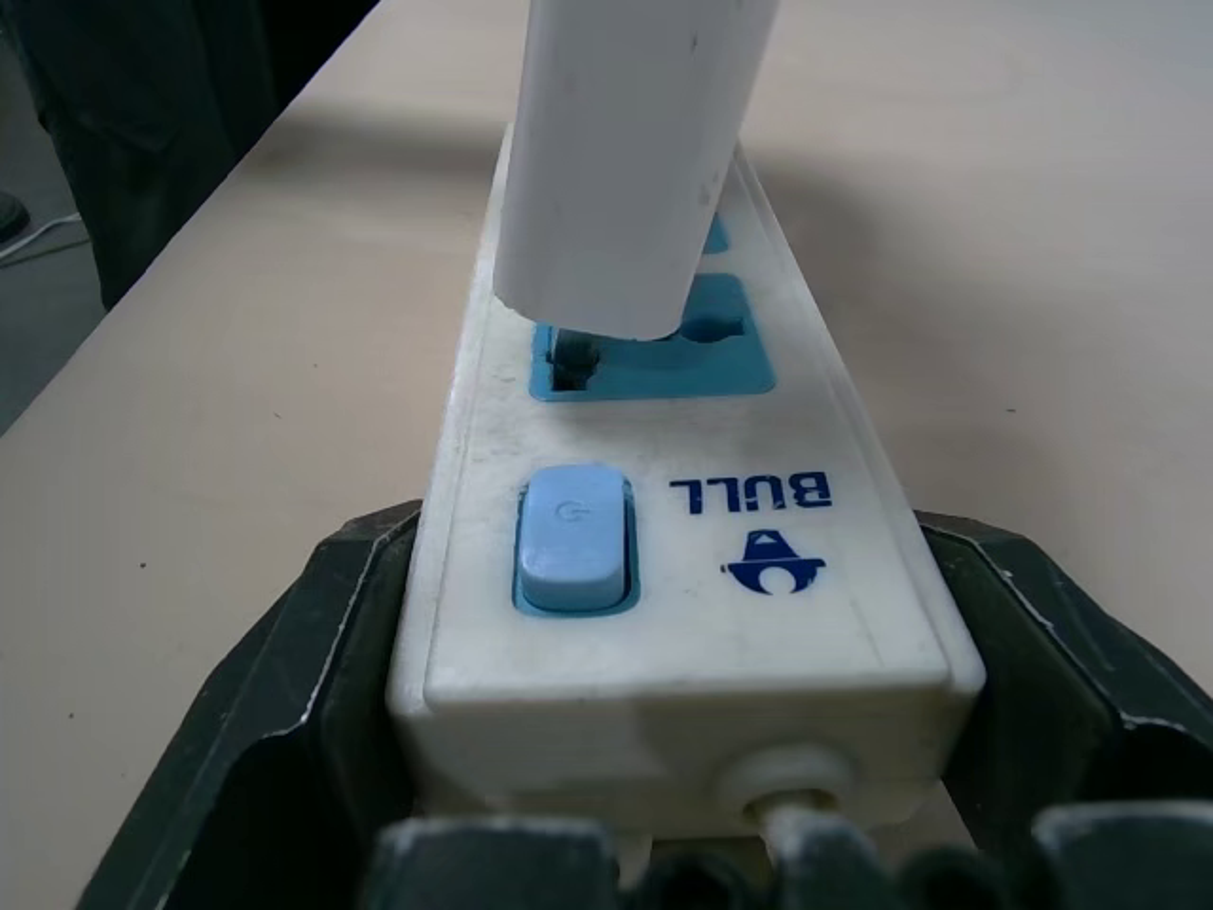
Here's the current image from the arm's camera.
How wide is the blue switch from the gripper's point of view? about 1.2 centimetres
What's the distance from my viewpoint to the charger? about 6.9 centimetres
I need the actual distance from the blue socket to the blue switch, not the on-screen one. about 3.5 centimetres
